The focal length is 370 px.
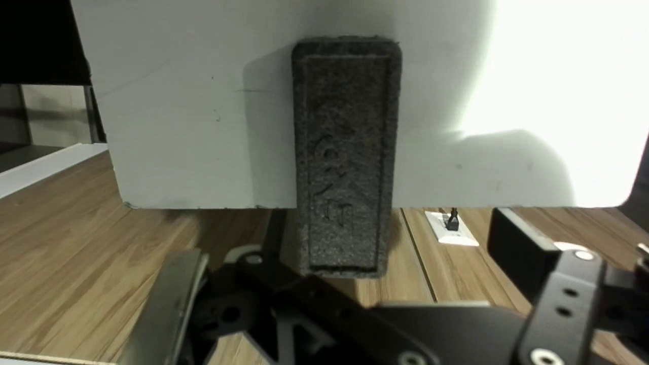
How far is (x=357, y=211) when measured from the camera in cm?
17.6

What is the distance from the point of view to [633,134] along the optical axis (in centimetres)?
19.4

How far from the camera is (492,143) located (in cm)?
20.3

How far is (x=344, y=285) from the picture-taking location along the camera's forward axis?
0.622m

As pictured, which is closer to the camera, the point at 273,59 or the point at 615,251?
the point at 273,59

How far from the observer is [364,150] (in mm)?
167

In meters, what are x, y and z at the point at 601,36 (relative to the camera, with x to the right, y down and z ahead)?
(0.133, -0.071, 0.180)

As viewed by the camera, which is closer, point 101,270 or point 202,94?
point 202,94

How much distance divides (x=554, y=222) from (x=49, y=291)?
1063 mm

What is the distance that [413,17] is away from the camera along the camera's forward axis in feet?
0.604

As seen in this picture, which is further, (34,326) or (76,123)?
(76,123)

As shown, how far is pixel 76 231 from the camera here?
70.9 cm

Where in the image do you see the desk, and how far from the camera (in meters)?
(88, 257), 0.635 meters

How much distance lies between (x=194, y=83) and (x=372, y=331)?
0.564 feet

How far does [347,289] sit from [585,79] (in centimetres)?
49.0

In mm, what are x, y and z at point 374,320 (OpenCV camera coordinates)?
(11, 30, 80)

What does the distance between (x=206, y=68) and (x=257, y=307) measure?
0.452ft

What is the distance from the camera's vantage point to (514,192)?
8.33 inches

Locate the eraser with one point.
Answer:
(347, 157)
